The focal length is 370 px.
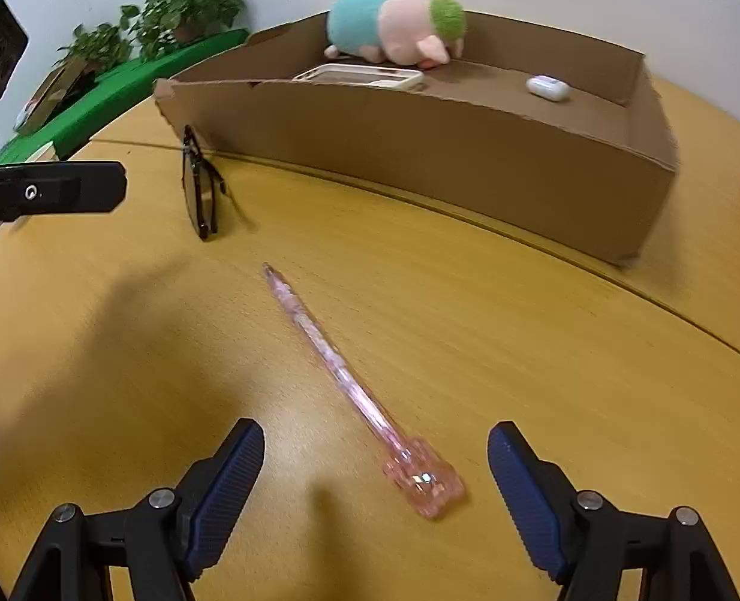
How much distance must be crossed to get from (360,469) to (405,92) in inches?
7.40

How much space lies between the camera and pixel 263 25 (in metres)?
0.994

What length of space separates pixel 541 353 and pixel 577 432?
0.140 feet

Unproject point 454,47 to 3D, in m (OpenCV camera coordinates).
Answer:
(0.106, -0.329, 0.384)

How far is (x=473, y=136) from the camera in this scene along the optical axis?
0.180 m

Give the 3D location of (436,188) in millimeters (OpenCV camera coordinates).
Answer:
(43, -73, 229)

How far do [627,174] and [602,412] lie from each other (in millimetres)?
118

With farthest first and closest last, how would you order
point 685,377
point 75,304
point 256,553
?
1. point 75,304
2. point 685,377
3. point 256,553

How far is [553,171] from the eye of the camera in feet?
0.556

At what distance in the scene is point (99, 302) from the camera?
21.9 cm

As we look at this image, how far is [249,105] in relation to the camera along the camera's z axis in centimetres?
24.1

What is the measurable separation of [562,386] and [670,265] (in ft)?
0.453

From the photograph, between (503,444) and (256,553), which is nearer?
(503,444)

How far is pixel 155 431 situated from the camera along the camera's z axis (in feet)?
0.514

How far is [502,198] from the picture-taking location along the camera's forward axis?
0.205 metres

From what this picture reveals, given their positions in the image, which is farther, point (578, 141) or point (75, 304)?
point (75, 304)

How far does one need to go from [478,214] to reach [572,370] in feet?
0.378

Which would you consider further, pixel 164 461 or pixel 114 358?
pixel 114 358

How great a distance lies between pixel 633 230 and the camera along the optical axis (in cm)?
16.6

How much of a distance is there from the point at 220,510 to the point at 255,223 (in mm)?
205

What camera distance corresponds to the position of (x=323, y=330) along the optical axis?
7.27 inches

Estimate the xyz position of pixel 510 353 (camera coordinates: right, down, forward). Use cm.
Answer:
(6.7, 2.5, 16.7)

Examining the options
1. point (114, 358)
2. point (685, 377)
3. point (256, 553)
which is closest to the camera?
point (256, 553)
